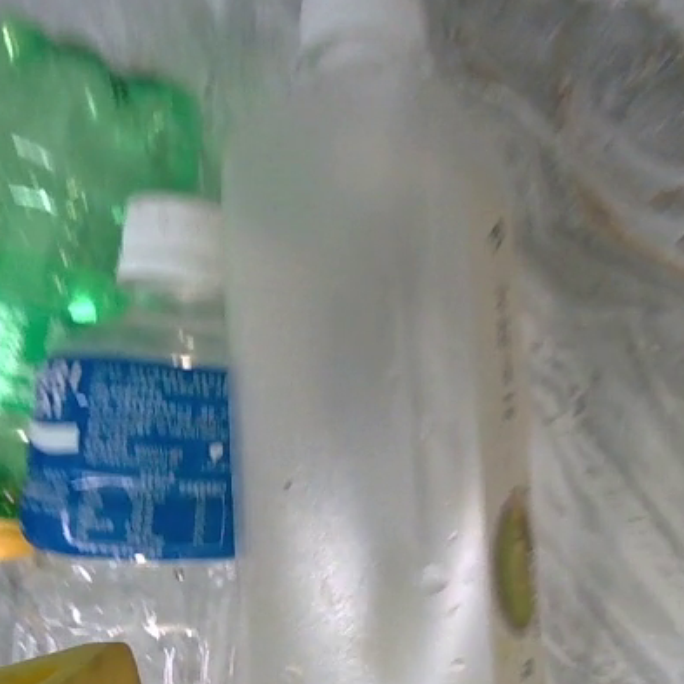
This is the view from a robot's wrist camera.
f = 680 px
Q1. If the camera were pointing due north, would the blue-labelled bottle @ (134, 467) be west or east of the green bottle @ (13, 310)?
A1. east

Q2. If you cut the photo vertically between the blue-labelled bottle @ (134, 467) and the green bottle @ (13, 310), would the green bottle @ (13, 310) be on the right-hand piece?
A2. no

